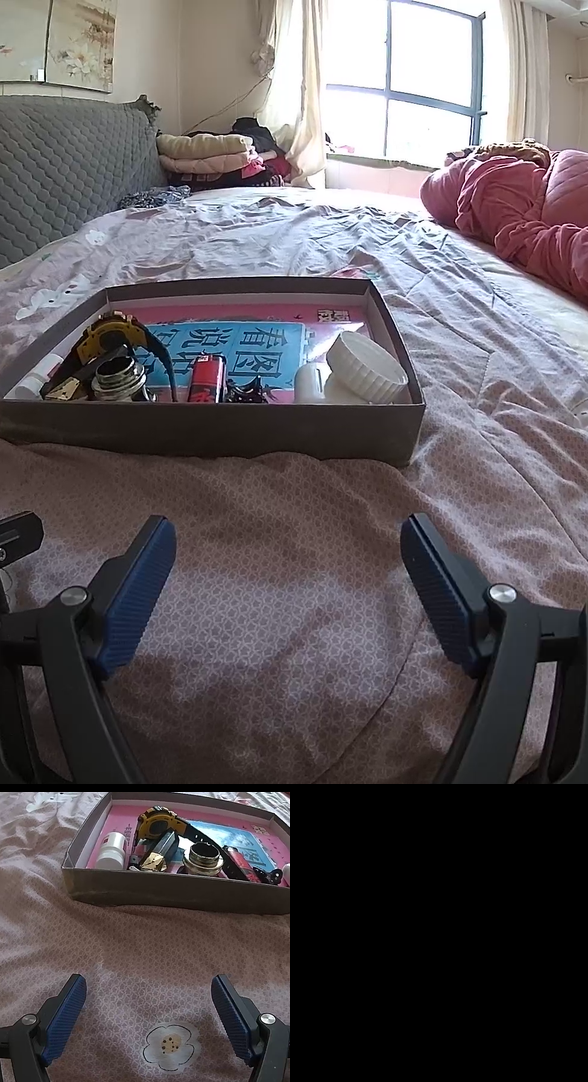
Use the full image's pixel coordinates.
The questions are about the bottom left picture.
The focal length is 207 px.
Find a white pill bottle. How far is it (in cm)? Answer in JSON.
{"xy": [112, 850], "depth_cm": 17.6}
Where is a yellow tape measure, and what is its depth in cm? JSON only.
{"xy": [154, 822], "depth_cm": 21.0}
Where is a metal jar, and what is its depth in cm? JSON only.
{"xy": [203, 858], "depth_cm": 16.4}
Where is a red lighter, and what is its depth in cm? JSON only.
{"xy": [238, 860], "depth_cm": 20.6}
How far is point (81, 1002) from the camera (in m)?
0.11
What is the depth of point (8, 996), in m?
0.12
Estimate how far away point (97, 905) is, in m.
0.17
